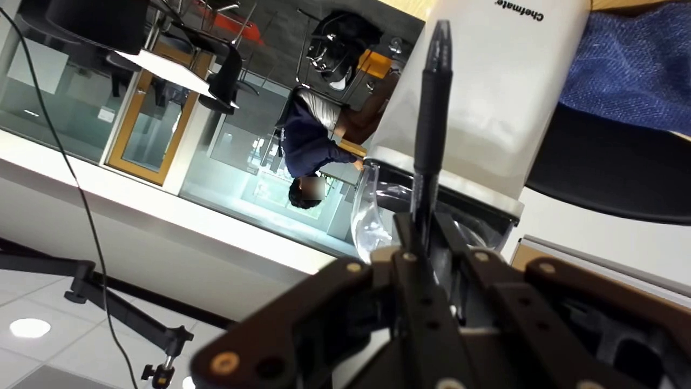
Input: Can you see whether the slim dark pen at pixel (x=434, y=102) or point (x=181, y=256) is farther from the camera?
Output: point (x=181, y=256)
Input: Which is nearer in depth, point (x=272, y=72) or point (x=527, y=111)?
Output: point (x=527, y=111)
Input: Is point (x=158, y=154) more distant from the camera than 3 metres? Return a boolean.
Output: true
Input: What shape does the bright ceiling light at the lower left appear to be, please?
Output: The bright ceiling light looks like a rounded oval.
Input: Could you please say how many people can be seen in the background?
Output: One person
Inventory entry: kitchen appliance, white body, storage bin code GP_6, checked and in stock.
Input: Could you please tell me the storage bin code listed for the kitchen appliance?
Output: GP_6
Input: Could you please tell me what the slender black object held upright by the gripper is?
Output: It is a black pen.
